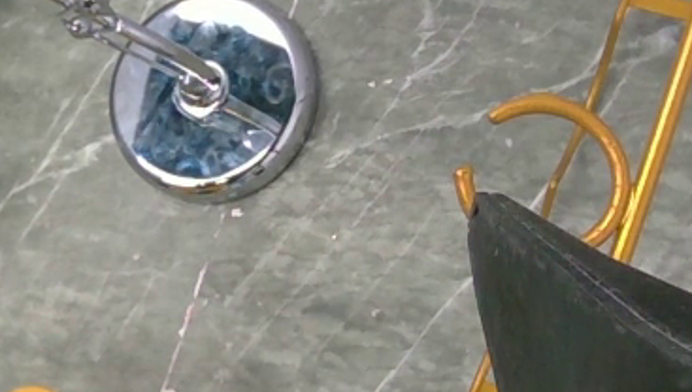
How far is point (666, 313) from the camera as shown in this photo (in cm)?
9.4

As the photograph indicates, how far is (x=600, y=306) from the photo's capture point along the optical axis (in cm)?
9.8

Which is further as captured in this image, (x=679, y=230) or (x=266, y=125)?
(x=266, y=125)

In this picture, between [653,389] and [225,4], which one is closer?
[653,389]

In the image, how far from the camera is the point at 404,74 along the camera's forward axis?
1.742ft

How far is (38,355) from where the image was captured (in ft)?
1.827

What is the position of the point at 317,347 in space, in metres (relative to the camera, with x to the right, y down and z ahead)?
(-0.019, 0.092, 0.518)

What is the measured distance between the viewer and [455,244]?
20.07 inches

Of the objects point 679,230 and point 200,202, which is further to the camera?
point 200,202

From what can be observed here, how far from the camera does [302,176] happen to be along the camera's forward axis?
1.758ft

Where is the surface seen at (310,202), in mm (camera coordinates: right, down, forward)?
(-25, 3, 532)

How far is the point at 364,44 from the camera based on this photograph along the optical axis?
0.540 meters

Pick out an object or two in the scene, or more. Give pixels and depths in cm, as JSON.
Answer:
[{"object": "chrome rack", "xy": [215, 93], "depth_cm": 52.4}]

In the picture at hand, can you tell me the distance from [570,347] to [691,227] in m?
0.411

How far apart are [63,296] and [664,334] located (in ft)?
1.727

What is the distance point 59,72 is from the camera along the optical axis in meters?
0.587

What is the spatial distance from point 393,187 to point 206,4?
17.9cm

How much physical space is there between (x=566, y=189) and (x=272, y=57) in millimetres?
199
